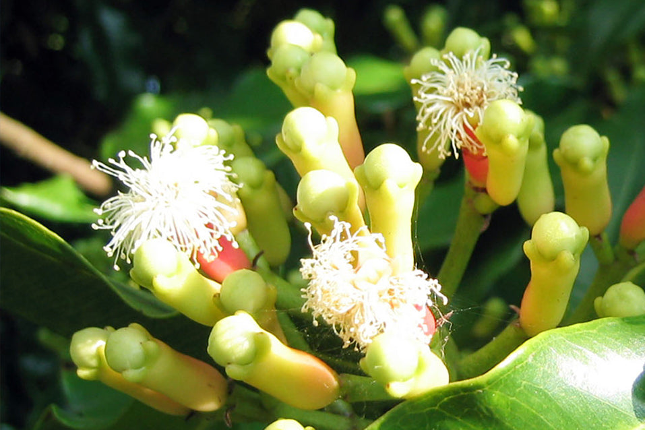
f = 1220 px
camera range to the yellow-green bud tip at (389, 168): 13.9 cm
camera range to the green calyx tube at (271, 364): 13.7 cm
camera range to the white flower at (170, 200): 15.0 cm
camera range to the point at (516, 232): 19.5 cm
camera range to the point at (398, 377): 12.7 cm
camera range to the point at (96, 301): 16.8 cm
